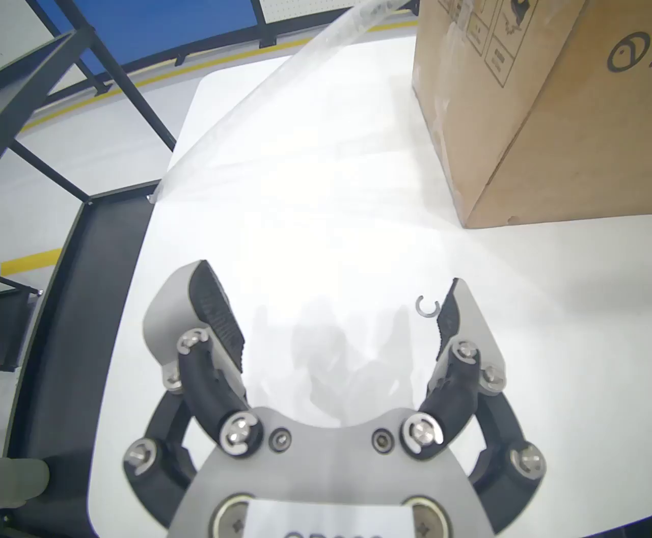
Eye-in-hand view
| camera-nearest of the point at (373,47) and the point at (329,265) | the point at (329,265) |
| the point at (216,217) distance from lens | 0.26 m |
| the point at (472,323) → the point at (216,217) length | 0.25 m |
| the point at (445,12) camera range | 0.18 m |
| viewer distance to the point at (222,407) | 0.06 m |
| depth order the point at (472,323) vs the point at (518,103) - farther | the point at (518,103) |
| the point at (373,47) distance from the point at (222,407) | 0.50 m |
